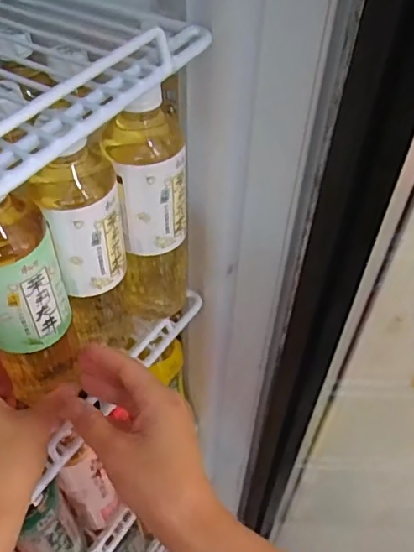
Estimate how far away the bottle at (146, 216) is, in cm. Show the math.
Endpoints: (134, 99), (172, 316)
Real size ≈ 17.8 cm
Size in pixels = √((172 − 134)² + (316 − 99)²) = 220 px
Focal length ≈ 530 px
Distance from the camera = focal length × real size ÷ size in pixels = 530 × 17.8 ÷ 220 = 42.9 cm
